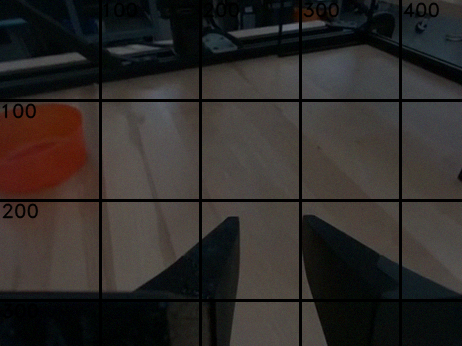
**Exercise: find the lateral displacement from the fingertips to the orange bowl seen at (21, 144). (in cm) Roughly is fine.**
26 centimeters left

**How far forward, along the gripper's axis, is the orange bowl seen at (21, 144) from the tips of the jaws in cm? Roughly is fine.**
25 centimeters

